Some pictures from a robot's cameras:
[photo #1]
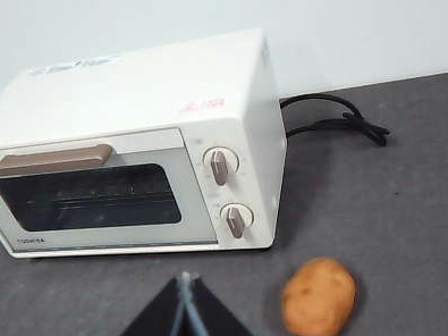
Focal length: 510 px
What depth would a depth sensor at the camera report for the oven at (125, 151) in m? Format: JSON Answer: {"result_m": 0.529}
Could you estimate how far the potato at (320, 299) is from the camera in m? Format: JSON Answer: {"result_m": 0.480}
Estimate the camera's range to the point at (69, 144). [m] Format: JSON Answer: {"result_m": 0.532}
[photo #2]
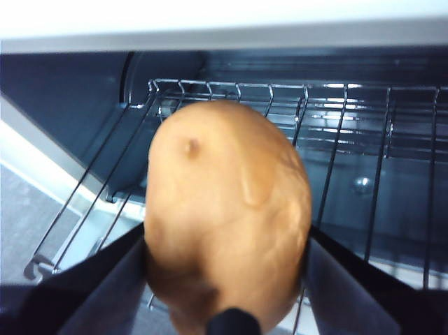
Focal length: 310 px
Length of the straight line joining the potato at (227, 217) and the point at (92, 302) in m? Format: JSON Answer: {"result_m": 0.040}
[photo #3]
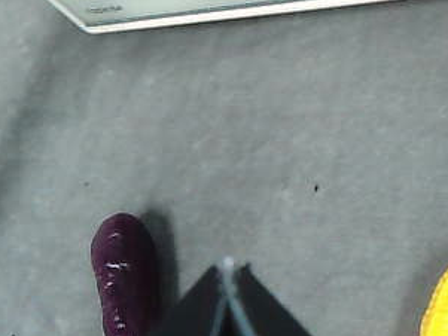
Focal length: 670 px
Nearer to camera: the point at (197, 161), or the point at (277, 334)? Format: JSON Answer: {"result": "point at (277, 334)"}
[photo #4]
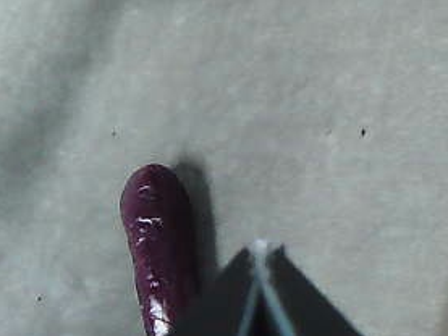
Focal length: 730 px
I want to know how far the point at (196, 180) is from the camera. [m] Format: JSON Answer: {"result_m": 0.517}
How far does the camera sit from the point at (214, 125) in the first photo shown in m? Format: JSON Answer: {"result_m": 0.489}
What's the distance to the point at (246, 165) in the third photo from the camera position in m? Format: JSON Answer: {"result_m": 0.498}
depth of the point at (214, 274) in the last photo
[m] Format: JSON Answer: {"result_m": 0.482}
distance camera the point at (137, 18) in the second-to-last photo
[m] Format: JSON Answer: {"result_m": 0.577}
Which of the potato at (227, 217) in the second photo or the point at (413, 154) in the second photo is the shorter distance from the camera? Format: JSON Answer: {"result": "potato at (227, 217) in the second photo"}
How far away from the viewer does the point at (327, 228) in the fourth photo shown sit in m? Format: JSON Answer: {"result_m": 0.446}
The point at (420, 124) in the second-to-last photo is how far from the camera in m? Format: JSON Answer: {"result_m": 0.441}
